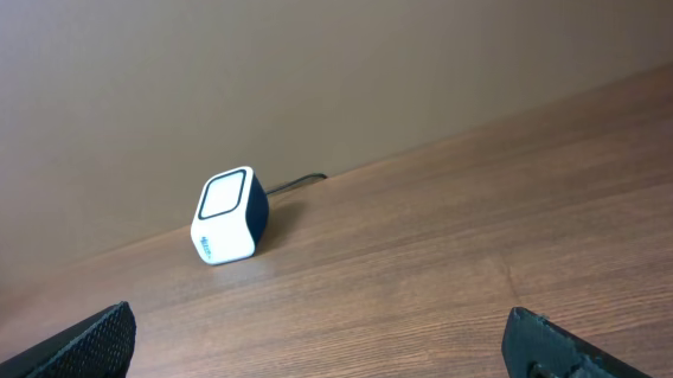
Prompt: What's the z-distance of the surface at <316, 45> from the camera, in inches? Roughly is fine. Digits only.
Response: 21

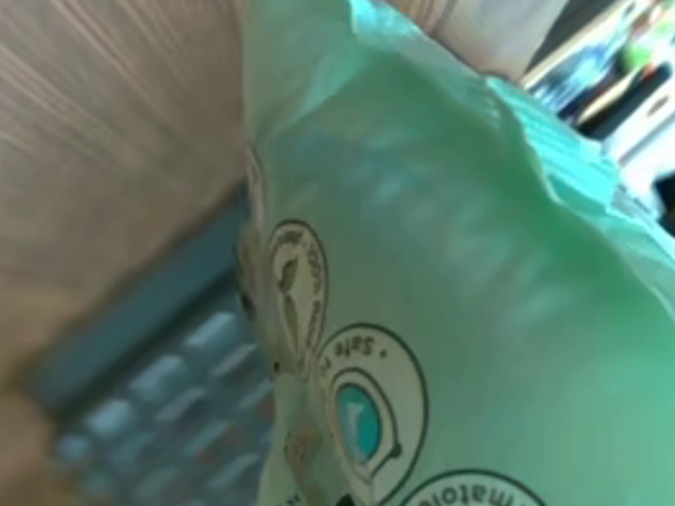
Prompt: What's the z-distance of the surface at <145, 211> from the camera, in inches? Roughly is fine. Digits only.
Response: 15

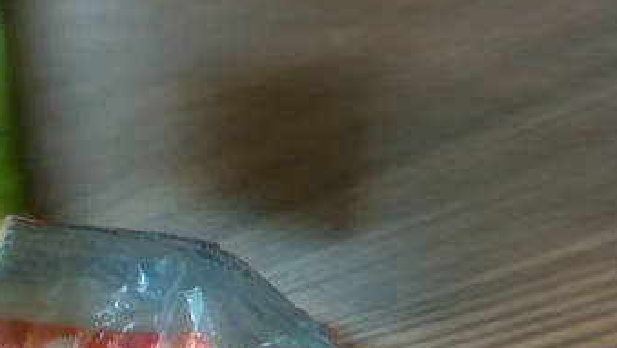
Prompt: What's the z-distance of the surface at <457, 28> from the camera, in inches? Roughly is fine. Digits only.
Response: 4

